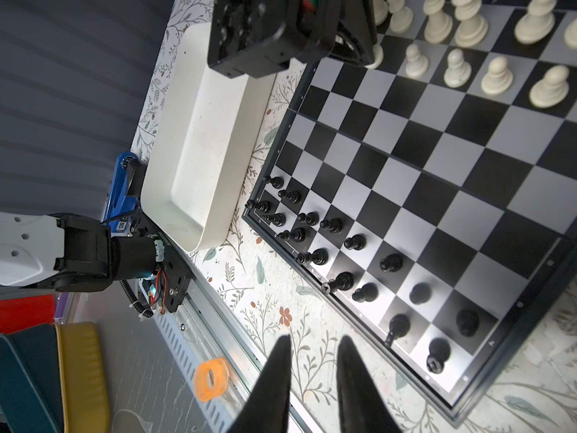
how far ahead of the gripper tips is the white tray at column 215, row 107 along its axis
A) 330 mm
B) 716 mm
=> A) 330 mm
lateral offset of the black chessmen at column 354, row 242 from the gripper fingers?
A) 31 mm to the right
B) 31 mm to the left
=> A) 31 mm to the right
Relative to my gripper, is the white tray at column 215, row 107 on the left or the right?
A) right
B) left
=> B) left
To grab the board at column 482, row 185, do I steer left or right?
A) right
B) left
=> A) right
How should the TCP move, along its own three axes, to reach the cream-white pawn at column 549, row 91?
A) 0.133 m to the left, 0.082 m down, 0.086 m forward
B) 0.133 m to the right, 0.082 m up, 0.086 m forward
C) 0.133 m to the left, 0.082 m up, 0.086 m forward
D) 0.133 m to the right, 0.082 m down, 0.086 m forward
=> B) 0.133 m to the right, 0.082 m up, 0.086 m forward
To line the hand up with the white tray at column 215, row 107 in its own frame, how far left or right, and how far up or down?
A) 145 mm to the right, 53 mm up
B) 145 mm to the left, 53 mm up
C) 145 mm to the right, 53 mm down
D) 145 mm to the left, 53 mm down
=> B) 145 mm to the left, 53 mm up
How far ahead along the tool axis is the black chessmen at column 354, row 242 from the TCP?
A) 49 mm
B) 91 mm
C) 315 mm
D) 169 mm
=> B) 91 mm
